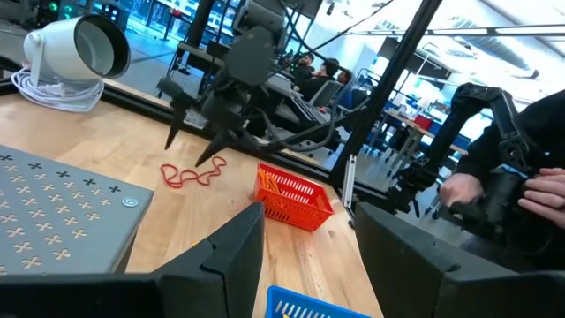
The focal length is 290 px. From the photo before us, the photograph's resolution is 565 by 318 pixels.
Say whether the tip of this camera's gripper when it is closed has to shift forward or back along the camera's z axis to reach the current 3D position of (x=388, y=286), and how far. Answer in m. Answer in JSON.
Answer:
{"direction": "back", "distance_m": 0.030}

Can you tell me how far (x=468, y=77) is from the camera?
4.05 m

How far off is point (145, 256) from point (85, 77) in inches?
15.51

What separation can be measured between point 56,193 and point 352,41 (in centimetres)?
424.5

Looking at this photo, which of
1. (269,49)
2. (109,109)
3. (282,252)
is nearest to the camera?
(269,49)

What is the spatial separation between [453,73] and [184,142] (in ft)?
14.91

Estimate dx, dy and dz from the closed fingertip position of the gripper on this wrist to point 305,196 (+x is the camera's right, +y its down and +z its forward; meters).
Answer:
(0.036, 0.054, 0.506)

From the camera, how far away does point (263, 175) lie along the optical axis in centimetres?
55.2

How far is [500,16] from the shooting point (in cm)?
328.8

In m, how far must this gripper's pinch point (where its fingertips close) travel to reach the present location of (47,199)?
0.16

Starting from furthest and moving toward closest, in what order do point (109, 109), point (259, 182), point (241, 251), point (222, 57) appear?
point (222, 57), point (109, 109), point (259, 182), point (241, 251)

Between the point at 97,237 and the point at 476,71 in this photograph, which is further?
the point at 476,71

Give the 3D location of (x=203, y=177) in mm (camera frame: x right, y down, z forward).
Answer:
(-155, 30, 547)

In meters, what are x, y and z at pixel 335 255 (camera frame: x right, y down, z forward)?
(0.089, 0.165, 0.506)

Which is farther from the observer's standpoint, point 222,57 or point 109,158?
point 222,57

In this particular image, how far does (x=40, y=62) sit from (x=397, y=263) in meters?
0.68

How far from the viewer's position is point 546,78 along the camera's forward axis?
12.147ft

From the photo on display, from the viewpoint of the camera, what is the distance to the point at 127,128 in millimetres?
592

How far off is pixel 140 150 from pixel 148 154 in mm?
16

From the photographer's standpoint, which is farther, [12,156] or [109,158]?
[109,158]

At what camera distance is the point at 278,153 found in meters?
0.82

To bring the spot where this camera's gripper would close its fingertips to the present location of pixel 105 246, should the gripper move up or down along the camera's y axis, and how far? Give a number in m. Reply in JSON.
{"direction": "down", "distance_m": 0.026}

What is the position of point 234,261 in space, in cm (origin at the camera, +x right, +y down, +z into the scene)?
(-1.1, 2.2, 6.4)

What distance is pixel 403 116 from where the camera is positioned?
4131 millimetres

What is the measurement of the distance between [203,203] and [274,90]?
2.358 feet

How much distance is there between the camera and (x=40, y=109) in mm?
508

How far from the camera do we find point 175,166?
54.3cm
